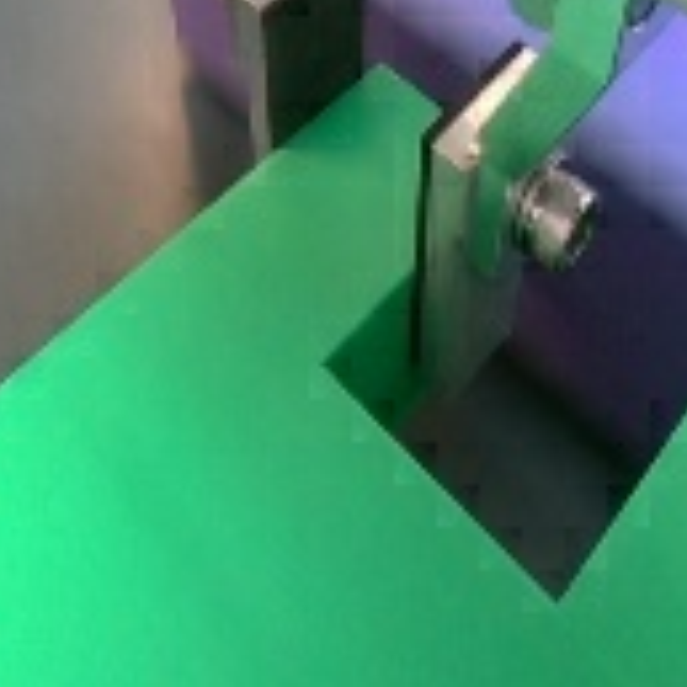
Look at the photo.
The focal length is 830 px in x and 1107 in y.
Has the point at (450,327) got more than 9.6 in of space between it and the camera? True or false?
false

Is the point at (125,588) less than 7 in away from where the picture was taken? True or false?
true

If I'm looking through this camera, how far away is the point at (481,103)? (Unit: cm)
The point at (481,103) sits about 13 cm away.

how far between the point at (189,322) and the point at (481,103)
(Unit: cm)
My estimate is 5 cm.

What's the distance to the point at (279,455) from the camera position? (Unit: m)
The depth is 0.12 m.

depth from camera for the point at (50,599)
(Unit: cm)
It's about 11 cm away.

